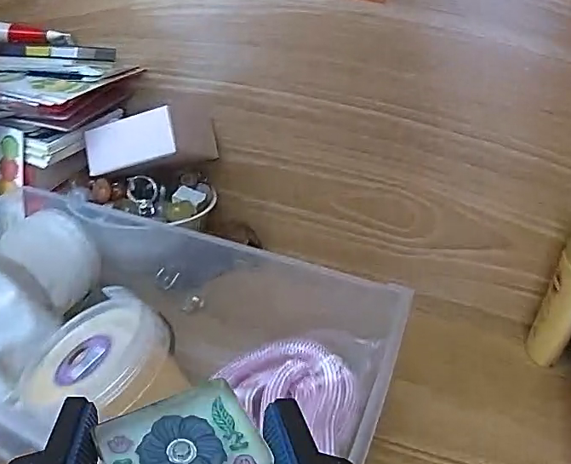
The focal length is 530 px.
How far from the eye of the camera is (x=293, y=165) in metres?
0.398

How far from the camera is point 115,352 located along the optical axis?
18.9 centimetres

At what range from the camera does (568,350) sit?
368 mm

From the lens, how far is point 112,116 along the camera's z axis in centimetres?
38.4

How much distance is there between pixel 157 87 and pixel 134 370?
284 millimetres

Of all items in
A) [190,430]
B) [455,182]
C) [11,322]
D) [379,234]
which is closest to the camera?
[190,430]

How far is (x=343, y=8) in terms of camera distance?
341 mm

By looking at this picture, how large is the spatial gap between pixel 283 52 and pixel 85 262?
0.202m

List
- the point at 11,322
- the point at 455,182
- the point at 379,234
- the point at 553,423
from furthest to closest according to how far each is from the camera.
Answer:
the point at 379,234 → the point at 455,182 → the point at 553,423 → the point at 11,322

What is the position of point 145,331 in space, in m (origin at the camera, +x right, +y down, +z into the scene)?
(-0.053, 0.038, 0.192)

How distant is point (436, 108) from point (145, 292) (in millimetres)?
233

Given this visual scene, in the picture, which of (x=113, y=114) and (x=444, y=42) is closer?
(x=444, y=42)

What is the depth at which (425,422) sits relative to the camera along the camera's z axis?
288 millimetres

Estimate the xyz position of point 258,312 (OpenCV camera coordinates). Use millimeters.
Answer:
(-15, 45, 295)

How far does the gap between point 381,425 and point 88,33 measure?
0.367m

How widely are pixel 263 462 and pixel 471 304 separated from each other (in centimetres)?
33.0

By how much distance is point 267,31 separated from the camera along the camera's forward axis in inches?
14.27

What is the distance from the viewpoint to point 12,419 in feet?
0.508

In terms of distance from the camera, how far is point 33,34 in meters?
0.369

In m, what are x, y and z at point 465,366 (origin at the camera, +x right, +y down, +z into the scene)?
(0.127, 0.088, 0.338)

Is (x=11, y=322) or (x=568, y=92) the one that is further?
(x=568, y=92)

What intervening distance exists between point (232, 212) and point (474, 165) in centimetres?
19.3
